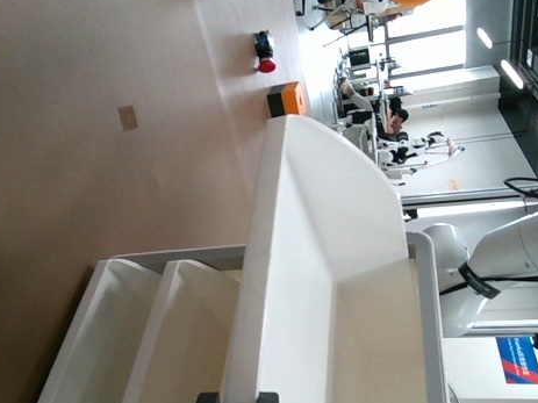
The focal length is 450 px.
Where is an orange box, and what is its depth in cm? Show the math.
Location: (287, 99)
Opposite edges: (269, 102), (303, 97)
Apparent size = √((303 - 269)² + (102 - 97)²) = 34 px
Real size ≈ 7.8 cm
Distance from the camera = focal length · real size / apparent size = 450 · 7.8 / 34 = 103.2 cm
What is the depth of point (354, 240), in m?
0.323
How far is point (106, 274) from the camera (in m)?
0.388
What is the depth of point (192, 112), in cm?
62.3
